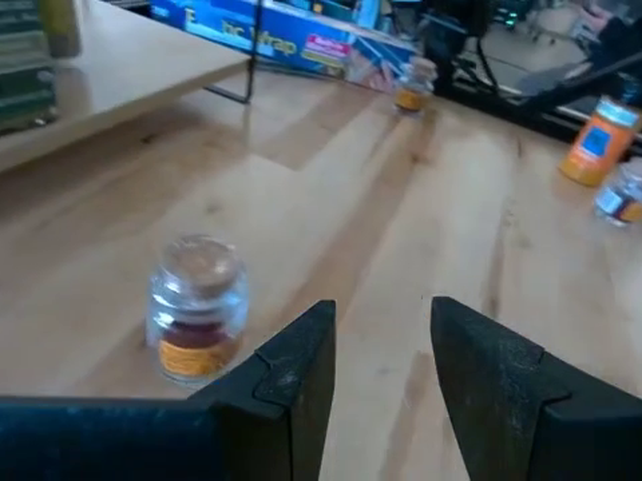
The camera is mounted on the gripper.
The true width of the jar seen at (198, 282) is 1.5 inches.
The actual length of the jar seen at (198, 282) is close to 2.6 inches.
The jar seen at (198, 282) appears at a camera distance of 6.3 inches.
The distance separating the wooden board seen at (145, 62) and the jar seen at (198, 282) is roughly 10.4 inches.
